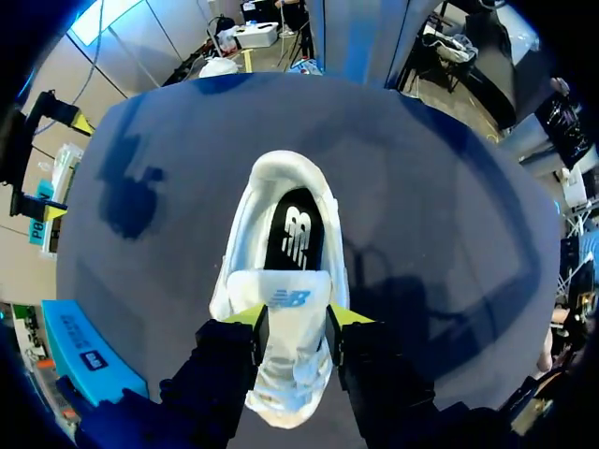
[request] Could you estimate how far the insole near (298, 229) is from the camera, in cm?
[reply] 19.0
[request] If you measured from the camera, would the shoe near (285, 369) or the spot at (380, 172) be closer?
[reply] shoe near (285, 369)
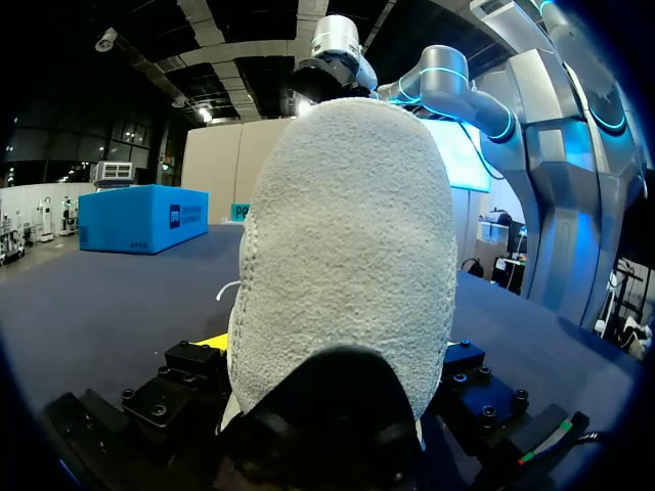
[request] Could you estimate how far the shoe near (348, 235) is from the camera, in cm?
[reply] 4.8
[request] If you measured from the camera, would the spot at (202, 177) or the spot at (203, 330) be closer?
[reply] spot at (203, 330)
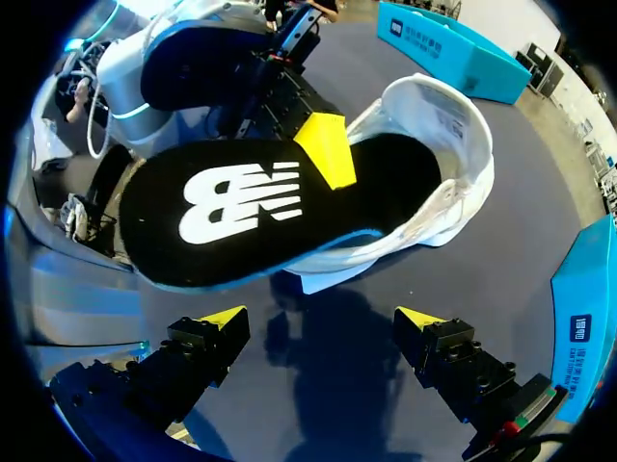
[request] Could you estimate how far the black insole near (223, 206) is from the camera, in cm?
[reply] 6.0
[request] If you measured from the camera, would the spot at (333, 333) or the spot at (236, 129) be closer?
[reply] spot at (236, 129)
